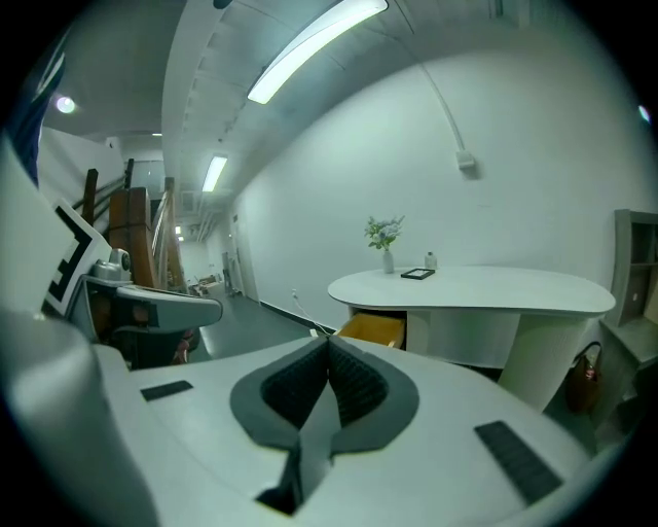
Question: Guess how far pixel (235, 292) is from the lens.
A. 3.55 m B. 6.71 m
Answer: A. 3.55 m

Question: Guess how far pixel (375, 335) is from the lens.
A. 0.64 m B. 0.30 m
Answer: A. 0.64 m

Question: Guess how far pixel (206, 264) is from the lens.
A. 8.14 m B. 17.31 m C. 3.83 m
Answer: C. 3.83 m

